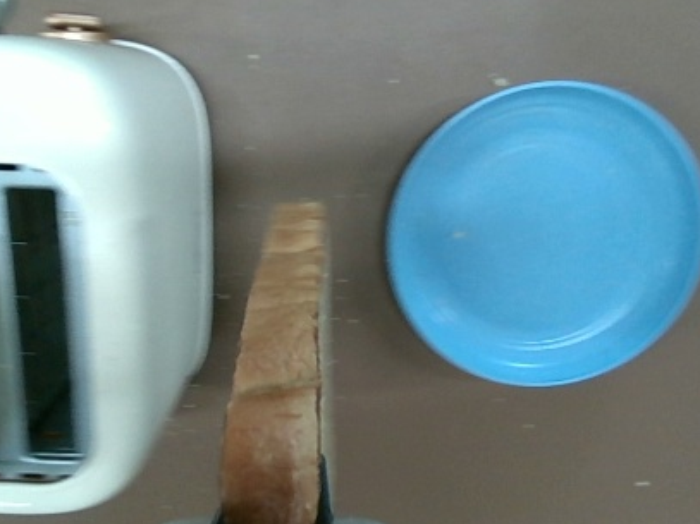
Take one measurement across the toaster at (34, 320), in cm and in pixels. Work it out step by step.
True size ≈ 21.7 cm
Opposite edges: (11, 35), (50, 512)
Size in pixels = √((50 − 11)² + (512 − 35)²) = 479 px
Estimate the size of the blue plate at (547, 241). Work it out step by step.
True size ≈ 20.1 cm
Opposite edges: (401, 307), (696, 159)
Size in pixels = √((696 − 401)² + (307 − 159)²) = 330 px
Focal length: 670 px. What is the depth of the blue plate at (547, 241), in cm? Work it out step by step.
Depth = focal length × true size ÷ size in pixels = 670 × 20.1 ÷ 330 = 40.8 cm
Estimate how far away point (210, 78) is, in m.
0.418
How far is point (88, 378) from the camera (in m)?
0.295
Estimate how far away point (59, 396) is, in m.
0.330
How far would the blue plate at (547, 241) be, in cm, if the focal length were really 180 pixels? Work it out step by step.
Depth = focal length × true size ÷ size in pixels = 180 × 20.1 ÷ 330 = 11.0 cm
